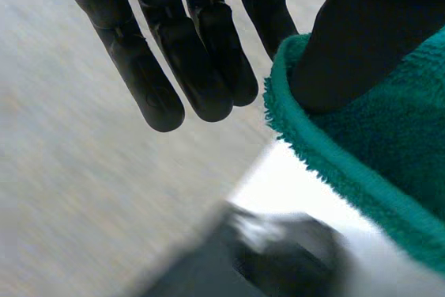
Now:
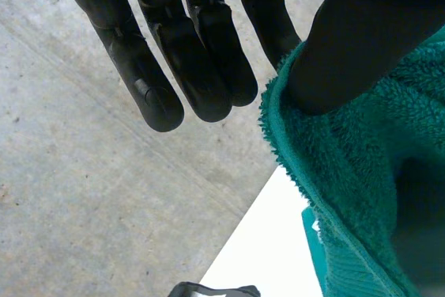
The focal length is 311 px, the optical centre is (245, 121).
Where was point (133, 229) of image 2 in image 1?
[156, 148]
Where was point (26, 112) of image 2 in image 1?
[31, 4]
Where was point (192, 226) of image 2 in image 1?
[220, 150]
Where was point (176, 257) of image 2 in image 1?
[202, 180]
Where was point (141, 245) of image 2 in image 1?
[165, 165]
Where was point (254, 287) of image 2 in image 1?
[309, 215]
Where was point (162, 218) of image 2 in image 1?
[188, 139]
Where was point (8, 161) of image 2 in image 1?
[14, 61]
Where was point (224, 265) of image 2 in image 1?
[256, 192]
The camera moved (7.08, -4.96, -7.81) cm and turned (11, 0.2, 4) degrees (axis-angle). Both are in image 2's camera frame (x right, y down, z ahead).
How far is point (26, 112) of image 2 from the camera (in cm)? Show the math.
In image 1: (31, 4)
Lens distortion: small
Without the rotation = (31, 4) rotated by (-11, -0.2, -4) degrees = (34, 82)
Disparity in y = 82 − 112 = -30 px
Pixels from centre = 82 − 121 = -39 px
Depth = (focal length × move down − pixels from centre × move ahead) ÷ disparity = (311 × (-4.96) − (-39) × (-7.81)) ÷ (-30) = (-1542.56 − 304.59) ÷ (-30) = -1847.15 ÷ (-30) = 61.6 cm
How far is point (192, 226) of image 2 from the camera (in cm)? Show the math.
In image 1: (220, 150)
Lens distortion: small
Without the rotation = (220, 150) rotated by (-11, -0.2, -4) degrees = (222, 214)
Disparity in x = 222 − 192 = 30 px
Pixels from centre = 222 − 245 = -23 px
Depth = (focal length × move right − pixels from centre × move ahead) ÷ disparity = (311 × 7.08 − (-23) × (-7.81)) ÷ 30 = (2201.88 − 179.63) ÷ 30 = 2022.25 ÷ 30 = 67.4 cm
